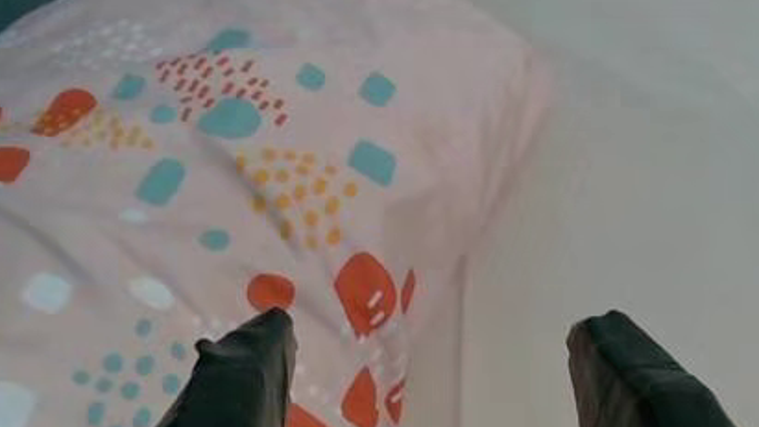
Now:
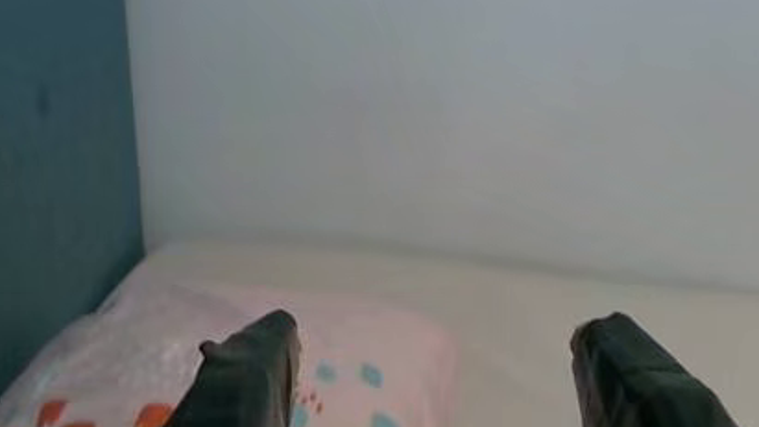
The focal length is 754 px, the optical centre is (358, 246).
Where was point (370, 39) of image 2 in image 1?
out of view
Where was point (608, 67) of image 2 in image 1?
out of view
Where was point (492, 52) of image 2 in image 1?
out of view
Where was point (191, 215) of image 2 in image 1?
out of view
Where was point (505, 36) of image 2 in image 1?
out of view
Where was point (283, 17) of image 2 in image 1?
out of view
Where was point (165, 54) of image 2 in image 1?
out of view
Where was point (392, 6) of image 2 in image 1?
out of view
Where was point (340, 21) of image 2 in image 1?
out of view
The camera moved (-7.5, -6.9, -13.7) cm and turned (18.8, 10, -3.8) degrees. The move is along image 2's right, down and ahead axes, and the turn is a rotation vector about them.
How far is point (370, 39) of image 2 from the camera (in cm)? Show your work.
In image 1: out of view, so can't triangulate
Depth ≈ 88.6 cm
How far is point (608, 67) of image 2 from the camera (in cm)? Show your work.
In image 1: out of view, so can't triangulate
Depth ≈ 87.5 cm
